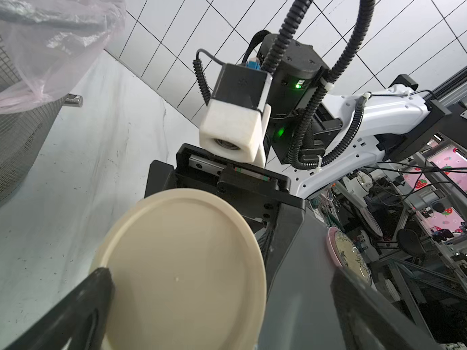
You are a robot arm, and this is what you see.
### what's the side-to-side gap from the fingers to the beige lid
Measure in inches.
left 0.7 in

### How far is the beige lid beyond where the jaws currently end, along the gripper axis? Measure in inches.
0.5 in

